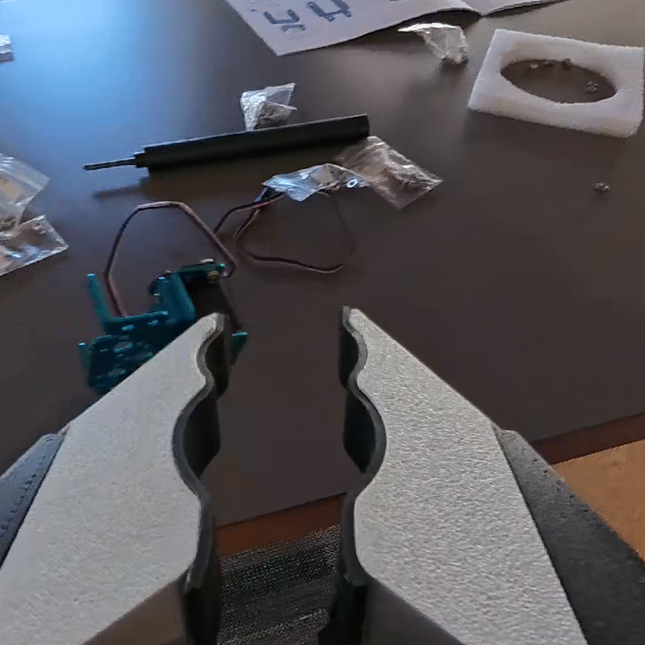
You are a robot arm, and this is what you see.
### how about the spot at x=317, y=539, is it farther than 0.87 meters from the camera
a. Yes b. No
a

